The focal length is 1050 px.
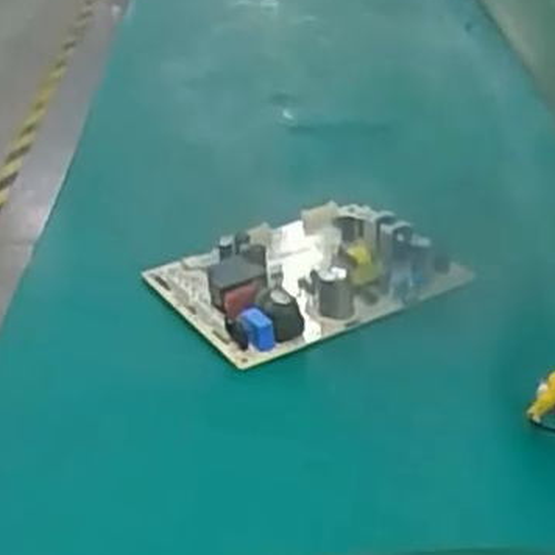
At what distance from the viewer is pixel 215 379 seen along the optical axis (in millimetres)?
507

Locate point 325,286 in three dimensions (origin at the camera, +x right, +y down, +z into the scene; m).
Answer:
(0.024, 0.004, 0.535)

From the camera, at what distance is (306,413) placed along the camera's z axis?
0.487m

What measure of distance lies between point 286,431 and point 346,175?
283mm

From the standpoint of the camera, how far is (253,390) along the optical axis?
19.65 inches

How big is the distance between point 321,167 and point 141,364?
0.259 m

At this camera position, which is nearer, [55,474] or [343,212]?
[55,474]

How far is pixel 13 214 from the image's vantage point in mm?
2807

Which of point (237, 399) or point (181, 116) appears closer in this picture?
point (237, 399)

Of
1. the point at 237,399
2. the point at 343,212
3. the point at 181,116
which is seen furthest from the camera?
the point at 181,116

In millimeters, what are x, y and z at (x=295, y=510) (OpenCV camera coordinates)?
(9, 112, 504)

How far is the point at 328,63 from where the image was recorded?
35.43 inches

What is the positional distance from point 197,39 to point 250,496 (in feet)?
1.796

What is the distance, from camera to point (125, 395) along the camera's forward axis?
521 millimetres

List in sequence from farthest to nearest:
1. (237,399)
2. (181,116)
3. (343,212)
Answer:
1. (181,116)
2. (343,212)
3. (237,399)

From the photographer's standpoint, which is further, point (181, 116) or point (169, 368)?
point (181, 116)

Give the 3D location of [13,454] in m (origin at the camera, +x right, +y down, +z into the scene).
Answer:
(-0.136, 0.091, 0.542)

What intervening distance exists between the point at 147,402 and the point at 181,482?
0.141 feet

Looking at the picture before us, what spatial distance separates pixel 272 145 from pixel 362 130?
0.219 feet

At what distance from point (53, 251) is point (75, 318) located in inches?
3.53

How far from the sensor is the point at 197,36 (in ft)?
3.128

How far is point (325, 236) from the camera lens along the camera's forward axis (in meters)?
0.610

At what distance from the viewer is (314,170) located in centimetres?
73.7
